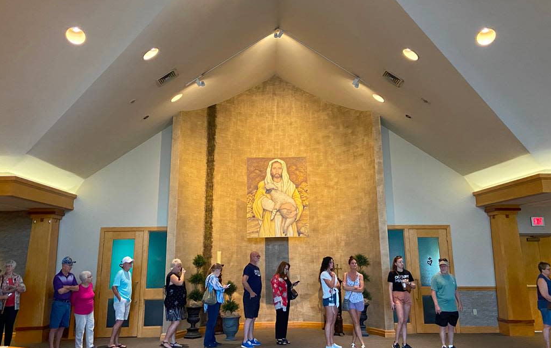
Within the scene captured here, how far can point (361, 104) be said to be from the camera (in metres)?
8.42

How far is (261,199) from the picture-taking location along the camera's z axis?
29.1 ft

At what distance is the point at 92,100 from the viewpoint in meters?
5.52

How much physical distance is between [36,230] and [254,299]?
4341 mm

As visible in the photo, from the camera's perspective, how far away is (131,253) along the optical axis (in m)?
7.87

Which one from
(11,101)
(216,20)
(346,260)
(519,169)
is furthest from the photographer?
(346,260)

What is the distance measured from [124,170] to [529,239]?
8286 mm

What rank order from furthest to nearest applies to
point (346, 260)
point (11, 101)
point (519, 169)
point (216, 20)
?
point (346, 260) → point (519, 169) → point (216, 20) → point (11, 101)

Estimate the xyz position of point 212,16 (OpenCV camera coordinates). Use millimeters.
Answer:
(-853, -2136, 5631)

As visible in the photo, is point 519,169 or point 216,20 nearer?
point 216,20

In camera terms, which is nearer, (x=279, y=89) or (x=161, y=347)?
(x=161, y=347)

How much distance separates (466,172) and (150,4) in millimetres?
6499

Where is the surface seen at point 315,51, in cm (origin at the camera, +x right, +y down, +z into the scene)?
(70, -216, 733)

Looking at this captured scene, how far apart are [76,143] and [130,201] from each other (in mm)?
1896

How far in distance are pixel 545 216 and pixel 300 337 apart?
5.47m

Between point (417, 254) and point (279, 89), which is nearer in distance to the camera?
point (417, 254)

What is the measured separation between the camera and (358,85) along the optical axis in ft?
24.8

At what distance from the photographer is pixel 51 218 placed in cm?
769

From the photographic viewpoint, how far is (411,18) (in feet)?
16.2

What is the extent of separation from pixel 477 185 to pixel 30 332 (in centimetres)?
863

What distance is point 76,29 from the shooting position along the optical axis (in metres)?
4.42

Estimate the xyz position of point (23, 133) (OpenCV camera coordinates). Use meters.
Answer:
(-3.36, -0.53, 5.51)

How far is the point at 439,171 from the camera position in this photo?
8.43 m
